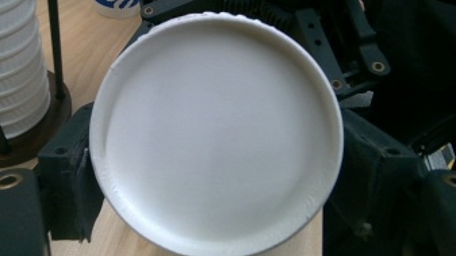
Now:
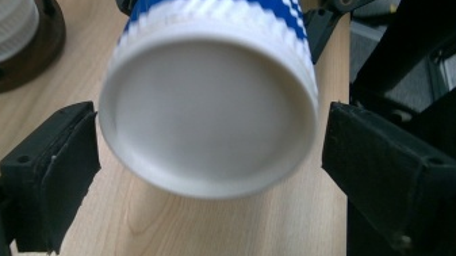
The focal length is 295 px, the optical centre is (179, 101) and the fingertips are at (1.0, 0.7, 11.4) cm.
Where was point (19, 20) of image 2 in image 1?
[34, 105]
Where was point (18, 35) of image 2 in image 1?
[30, 117]
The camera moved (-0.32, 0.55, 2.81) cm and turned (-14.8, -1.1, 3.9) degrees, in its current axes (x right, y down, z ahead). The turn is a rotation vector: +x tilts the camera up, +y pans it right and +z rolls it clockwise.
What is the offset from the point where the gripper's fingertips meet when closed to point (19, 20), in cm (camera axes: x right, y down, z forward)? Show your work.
Same point in image 1: (34, 105)
Lens distortion: small
Without the rotation = (34, 105) rotated by (14.8, 1.1, -3.9) degrees = (35, 38)
Disparity in y = 38 - 20 = 18 px
Pixels from centre = 38 - 101 = -63 px
Depth = (focal length · move down - pixels from centre · move ahead) / disparity = (295 · 0.55 - (-63) · 2.81) / 18 = (162.25 - (-177.03)) / 18 = 339.28 / 18 = 18.8 cm
Right of the camera = (x - centre x) · depth / focal length = (19 - 179) · 18.8 / 295 = -10.2 cm
Down from the camera = (y - centre y) · depth / focal length = (20 - 101) · 18.8 / 295 = -5.2 cm
From the fingertips = (right, down, depth) - fingertips = (-10.2, -5.2, 18.8) - (1.0, 0.7, 11.4) = (-11.2, -5.9, 7.4) cm
Is that point where the fingertips would close? no
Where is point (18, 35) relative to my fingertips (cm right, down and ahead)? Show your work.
Same point in image 1: (30, 117)
Lens distortion: small
Without the rotation = (30, 117) rotated by (14.8, 1.1, -3.9) degrees = (34, 50)
Disparity in x = 34 - 18 = 16 px
Pixels from centre = 34 - 179 = -145 px
Depth = (focal length · move right - pixels from centre · move ahead) / disparity = (295 · (-0.32) - (-145) · 2.81) / 16 = (-94.4 - (-407.45)) / 16 = 313.05 / 16 = 19.6 cm
Right of the camera = (x - centre x) · depth / focal length = (18 - 179) · 19.6 / 295 = -10.7 cm
Down from the camera = (y - centre y) · depth / focal length = (35 - 101) · 19.6 / 295 = -4.4 cm
From the fingertips = (right, down, depth) - fingertips = (-10.7, -4.4, 19.6) - (1.0, 0.7, 11.4) = (-11.7, -5.1, 8.2) cm
Is that point where the fingertips would close? no
